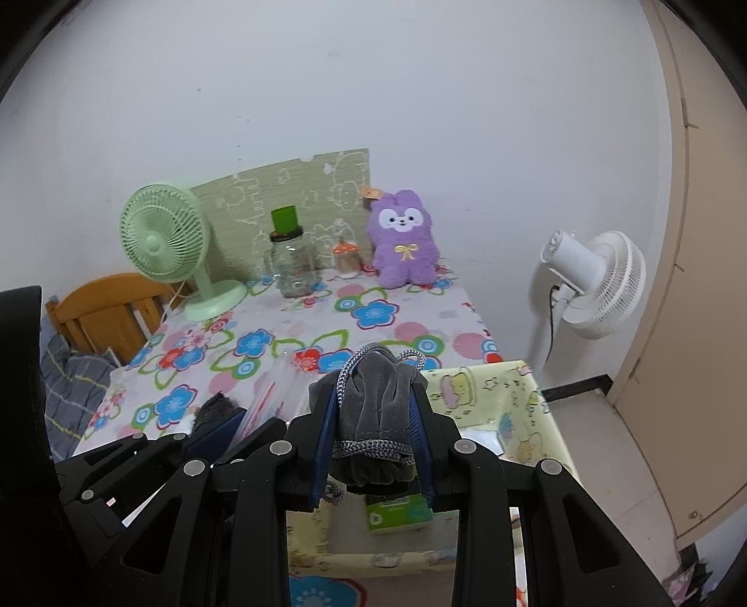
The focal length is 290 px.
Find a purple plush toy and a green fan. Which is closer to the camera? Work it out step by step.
Purple plush toy: pixel (405, 256), depth: about 55.5 cm
Green fan: pixel (164, 230), depth: about 41.4 cm
Depths: 41.4 < 55.5
Closer: green fan
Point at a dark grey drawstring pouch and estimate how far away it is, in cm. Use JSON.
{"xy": [372, 449], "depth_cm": 10.7}
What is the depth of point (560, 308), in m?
0.611
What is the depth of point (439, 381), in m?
0.238
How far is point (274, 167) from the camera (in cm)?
57.5
